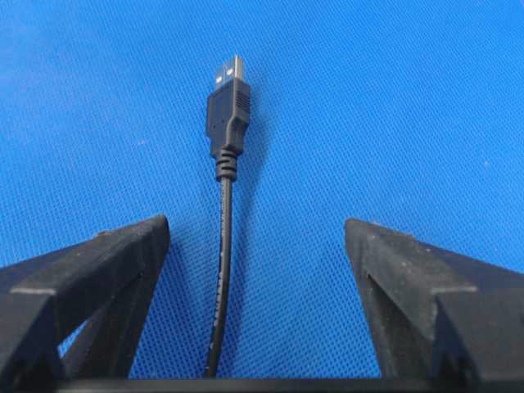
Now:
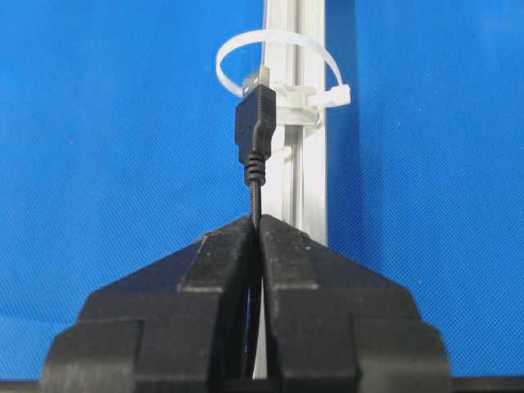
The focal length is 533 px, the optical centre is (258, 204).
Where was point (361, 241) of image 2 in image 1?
out of view
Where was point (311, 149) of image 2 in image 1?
out of view
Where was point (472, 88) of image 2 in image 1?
out of view
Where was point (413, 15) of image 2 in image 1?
out of view
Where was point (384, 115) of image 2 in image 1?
out of view
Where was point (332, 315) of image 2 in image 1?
on the gripper
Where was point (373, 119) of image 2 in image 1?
out of view
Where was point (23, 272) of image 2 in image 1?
out of view
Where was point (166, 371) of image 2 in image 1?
on the gripper
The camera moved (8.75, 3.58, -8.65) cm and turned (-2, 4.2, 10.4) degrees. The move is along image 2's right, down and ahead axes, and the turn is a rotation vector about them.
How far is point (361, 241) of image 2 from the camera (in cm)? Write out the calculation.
Same point in image 1: out of view, so can't triangulate
Depth ~ 24.3 cm
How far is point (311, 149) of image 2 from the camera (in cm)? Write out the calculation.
Same point in image 1: out of view, so can't triangulate
Depth ~ 22.9 cm
